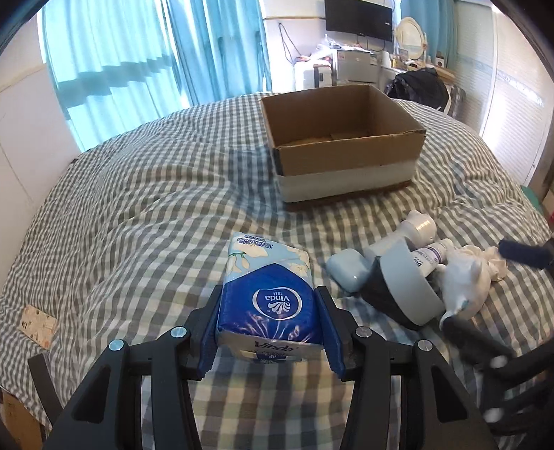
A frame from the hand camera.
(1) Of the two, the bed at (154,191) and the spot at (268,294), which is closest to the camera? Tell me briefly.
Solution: The nearer one is the spot at (268,294).
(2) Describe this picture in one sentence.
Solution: Black gripper fingers are at a blue and white package over a bed with wavy striped bedding, with an open brown and white box and a cluster of mostly white and pale items also on the bed.
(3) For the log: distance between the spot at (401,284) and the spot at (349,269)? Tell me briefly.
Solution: About 7.2cm.
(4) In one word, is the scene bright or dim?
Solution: Bright
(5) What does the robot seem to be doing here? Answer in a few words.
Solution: Handling a blue and white package
